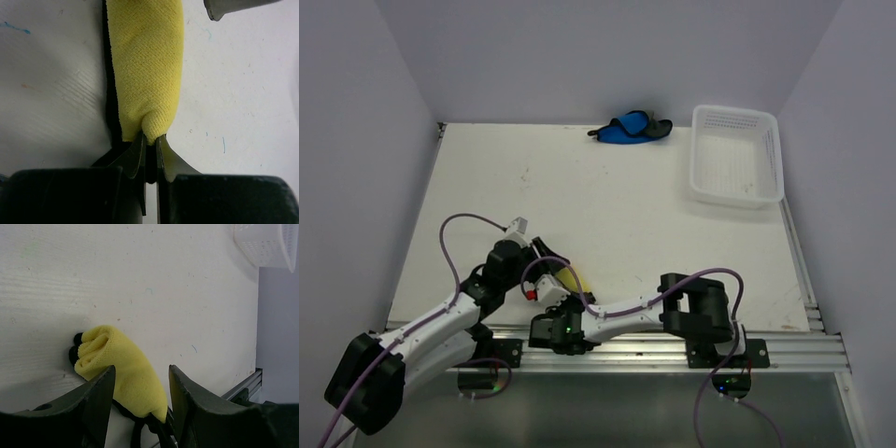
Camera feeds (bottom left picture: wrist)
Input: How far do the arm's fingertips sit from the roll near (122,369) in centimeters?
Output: 1.6
